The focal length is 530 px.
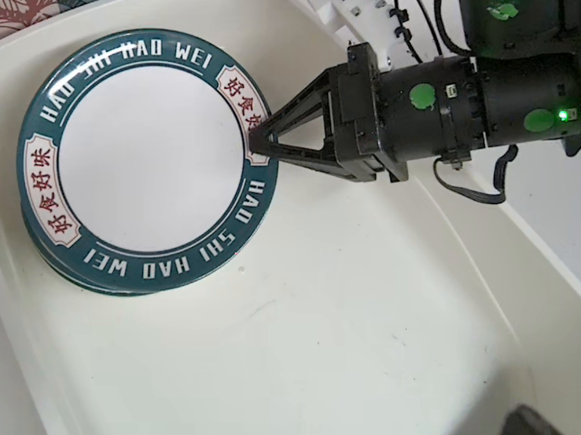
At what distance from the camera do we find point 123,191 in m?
0.400

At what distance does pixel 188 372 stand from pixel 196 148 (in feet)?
0.505

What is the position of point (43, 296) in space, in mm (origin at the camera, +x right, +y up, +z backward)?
(-183, -52, -386)

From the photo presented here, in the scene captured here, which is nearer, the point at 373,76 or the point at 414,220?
the point at 373,76

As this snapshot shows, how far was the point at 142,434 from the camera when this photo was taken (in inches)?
14.37

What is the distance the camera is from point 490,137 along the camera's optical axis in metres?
0.318

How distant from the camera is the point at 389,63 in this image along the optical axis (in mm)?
361

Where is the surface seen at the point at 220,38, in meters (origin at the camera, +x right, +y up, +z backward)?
(-0.072, 0.171, -0.512)

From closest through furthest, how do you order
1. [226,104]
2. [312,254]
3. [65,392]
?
[65,392] → [226,104] → [312,254]

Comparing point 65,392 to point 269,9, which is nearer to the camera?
point 65,392

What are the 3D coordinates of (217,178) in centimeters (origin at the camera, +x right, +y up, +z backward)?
(-5.9, 3.1, -41.3)

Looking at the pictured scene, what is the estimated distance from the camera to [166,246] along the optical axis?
39.9 centimetres

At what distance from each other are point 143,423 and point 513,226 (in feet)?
0.944

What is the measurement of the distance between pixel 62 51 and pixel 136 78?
8.3 cm

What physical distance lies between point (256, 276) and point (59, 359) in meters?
0.154

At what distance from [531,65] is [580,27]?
0.039 m

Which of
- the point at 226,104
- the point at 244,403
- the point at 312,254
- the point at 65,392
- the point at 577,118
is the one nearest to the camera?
the point at 577,118

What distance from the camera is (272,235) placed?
0.455 m

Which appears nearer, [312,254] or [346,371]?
[346,371]

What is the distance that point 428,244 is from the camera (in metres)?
0.467

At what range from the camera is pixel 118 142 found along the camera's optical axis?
402mm

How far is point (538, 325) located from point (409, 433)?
11.8 centimetres

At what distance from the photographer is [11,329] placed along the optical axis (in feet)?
0.959
